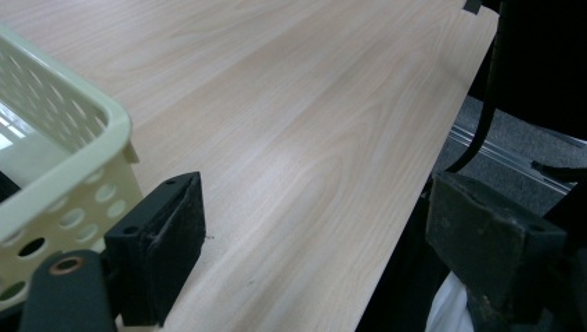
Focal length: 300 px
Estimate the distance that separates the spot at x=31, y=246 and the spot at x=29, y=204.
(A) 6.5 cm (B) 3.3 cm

(B) 3.3 cm

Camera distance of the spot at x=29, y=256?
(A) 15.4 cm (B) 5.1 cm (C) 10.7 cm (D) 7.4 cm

(C) 10.7 cm

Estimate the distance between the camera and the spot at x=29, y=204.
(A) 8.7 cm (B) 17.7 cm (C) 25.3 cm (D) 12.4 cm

(A) 8.7 cm

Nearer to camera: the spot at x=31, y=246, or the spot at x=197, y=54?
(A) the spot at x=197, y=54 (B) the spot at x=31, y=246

(B) the spot at x=31, y=246

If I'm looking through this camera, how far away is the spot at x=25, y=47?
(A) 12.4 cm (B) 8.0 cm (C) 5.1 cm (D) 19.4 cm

(A) 12.4 cm

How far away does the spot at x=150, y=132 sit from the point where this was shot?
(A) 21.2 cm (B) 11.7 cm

(A) 21.2 cm

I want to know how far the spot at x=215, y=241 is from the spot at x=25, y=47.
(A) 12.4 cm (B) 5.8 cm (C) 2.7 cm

(A) 12.4 cm

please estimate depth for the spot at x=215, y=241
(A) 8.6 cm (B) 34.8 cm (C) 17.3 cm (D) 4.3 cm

(C) 17.3 cm

